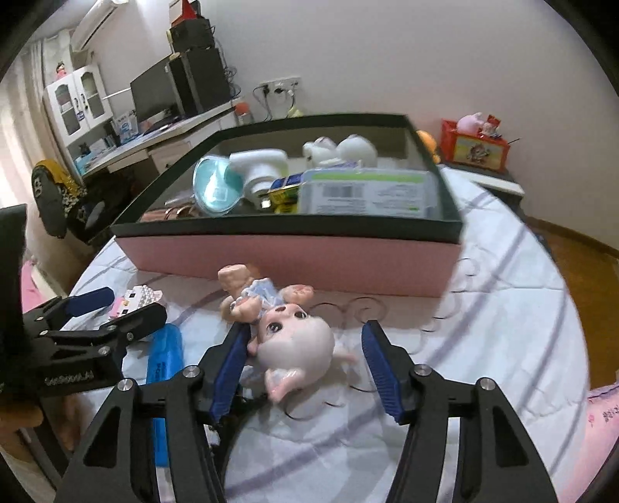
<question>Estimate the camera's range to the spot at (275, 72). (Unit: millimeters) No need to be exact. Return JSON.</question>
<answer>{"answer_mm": 966}</answer>
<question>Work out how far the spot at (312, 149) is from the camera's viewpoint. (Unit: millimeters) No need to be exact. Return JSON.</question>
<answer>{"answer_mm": 196}</answer>
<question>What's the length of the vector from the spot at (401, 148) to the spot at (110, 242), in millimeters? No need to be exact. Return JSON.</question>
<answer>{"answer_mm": 421}</answer>
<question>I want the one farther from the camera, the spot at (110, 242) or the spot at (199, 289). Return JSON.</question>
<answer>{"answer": "spot at (110, 242)"}</answer>
